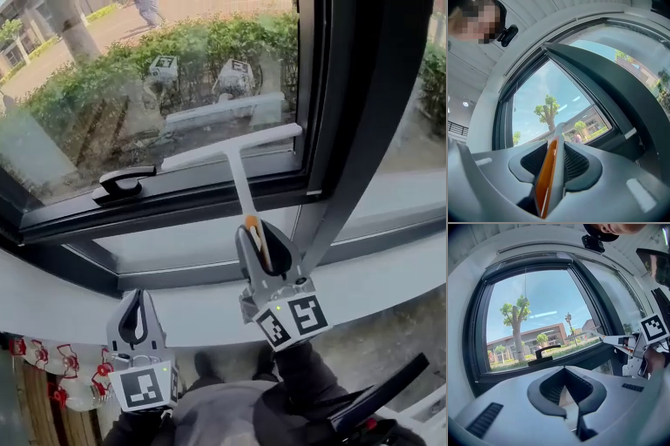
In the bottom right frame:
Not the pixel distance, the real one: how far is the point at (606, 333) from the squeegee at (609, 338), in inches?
7.6 inches.

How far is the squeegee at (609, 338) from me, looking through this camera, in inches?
7.0 inches.

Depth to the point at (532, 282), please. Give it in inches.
17.3 inches.

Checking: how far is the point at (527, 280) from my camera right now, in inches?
17.2 inches.

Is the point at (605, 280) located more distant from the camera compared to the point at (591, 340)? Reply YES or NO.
YES.

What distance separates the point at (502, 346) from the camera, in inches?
13.0 inches.

